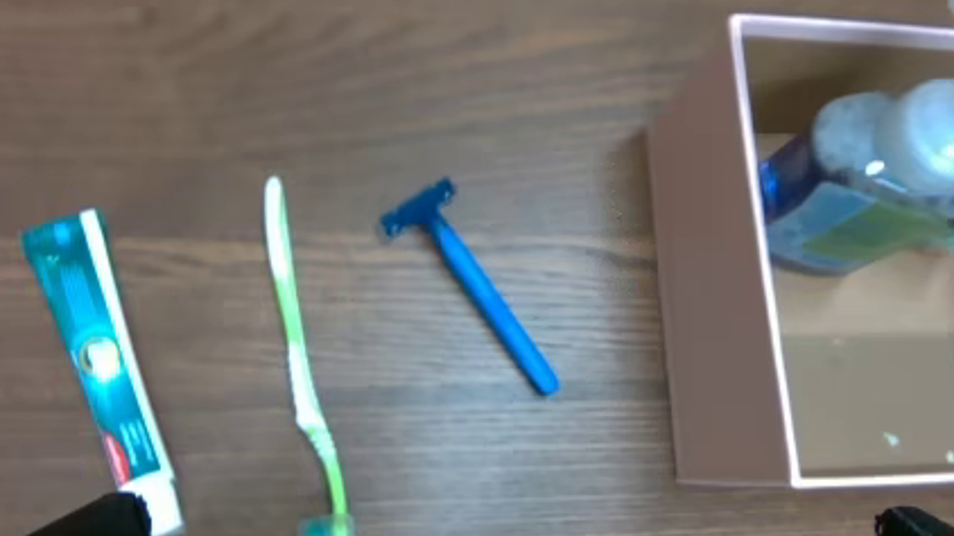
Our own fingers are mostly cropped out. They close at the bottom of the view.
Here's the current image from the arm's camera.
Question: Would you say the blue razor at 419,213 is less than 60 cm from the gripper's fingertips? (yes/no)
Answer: yes

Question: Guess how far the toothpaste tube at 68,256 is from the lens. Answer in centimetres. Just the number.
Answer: 32

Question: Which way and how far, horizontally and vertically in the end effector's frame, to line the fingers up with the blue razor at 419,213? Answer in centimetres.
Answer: 5 to the left and 6 down

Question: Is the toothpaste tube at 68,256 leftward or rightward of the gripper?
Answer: left

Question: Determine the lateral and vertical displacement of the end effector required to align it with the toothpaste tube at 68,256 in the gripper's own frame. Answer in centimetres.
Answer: 19 to the left and 6 down

